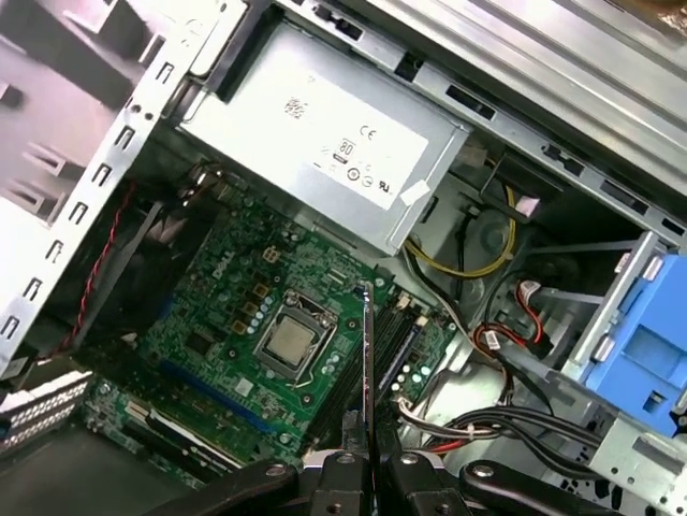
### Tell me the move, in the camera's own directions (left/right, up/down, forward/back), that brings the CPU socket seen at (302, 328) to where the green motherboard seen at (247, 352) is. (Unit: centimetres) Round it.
left: 5 centimetres / down: 2 centimetres / forward: 1 centimetre

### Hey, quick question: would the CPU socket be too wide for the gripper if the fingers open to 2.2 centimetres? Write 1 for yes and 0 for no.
1

